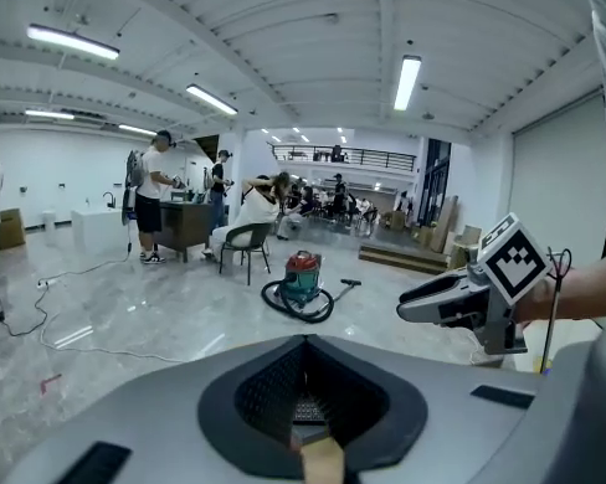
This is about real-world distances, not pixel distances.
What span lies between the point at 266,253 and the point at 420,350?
247.0cm

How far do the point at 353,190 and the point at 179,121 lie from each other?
534.3 centimetres

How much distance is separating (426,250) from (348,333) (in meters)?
3.375

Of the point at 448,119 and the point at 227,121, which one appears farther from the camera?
the point at 227,121

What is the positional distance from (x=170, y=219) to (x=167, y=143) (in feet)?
3.121

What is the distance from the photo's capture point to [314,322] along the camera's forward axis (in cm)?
144.9

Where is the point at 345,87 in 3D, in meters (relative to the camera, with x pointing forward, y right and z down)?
(2.528, 0.698, -2.529)

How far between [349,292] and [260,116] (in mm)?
4311

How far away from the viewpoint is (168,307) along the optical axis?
130.5 cm

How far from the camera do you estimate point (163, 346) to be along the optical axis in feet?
3.032

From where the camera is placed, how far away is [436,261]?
10.497 ft

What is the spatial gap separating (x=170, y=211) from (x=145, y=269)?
802mm

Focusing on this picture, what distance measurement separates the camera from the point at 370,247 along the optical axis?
366.4 cm

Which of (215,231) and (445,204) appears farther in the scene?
(445,204)

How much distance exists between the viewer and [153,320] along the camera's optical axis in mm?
1112

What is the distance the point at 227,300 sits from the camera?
157.3cm

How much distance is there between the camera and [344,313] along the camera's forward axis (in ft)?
5.376

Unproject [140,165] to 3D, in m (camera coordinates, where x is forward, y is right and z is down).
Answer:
(1.639, -1.817, -0.867)

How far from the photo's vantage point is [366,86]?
2.377 meters

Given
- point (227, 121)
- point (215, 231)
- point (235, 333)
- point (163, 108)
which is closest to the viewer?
point (235, 333)

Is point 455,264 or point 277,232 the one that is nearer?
point 455,264

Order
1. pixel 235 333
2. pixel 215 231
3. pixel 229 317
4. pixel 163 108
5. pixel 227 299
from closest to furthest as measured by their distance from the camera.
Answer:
pixel 235 333 < pixel 229 317 < pixel 227 299 < pixel 215 231 < pixel 163 108

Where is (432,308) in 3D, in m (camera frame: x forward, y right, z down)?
(0.195, 0.158, 0.081)
